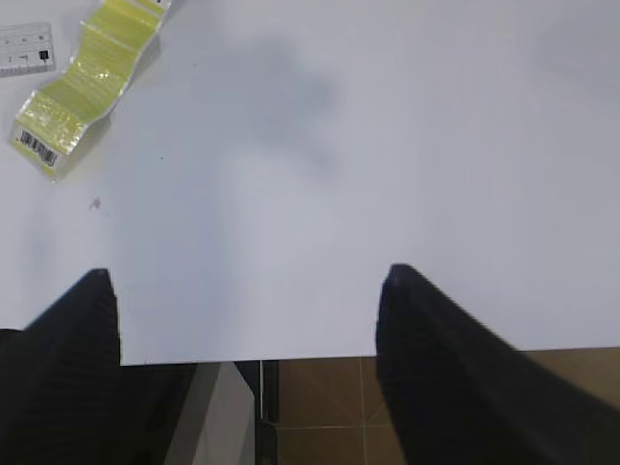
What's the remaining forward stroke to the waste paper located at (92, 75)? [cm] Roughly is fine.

Roughly 24 cm

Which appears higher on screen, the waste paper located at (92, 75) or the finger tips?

The waste paper located at (92, 75)

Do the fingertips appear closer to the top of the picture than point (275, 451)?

Yes

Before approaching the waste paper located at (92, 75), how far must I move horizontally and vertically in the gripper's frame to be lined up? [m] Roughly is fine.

Left by 0.09 m, then down by 0.02 m

